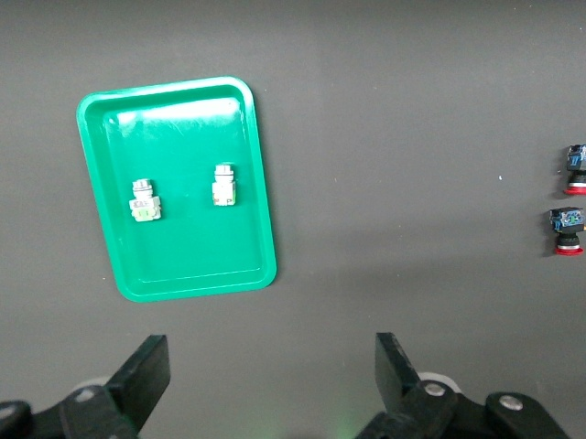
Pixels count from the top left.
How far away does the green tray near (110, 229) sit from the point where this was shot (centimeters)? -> 56.0 cm
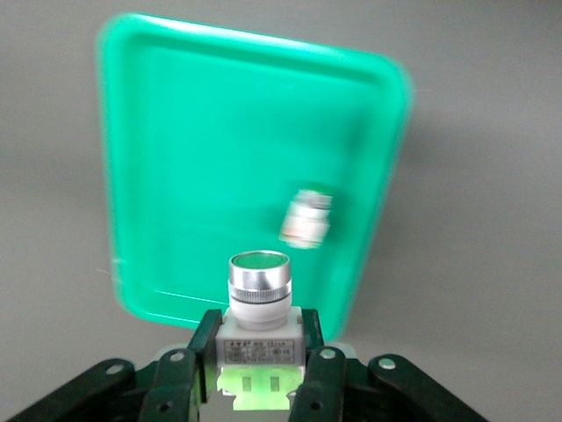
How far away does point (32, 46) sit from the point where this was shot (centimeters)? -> 31.4 cm
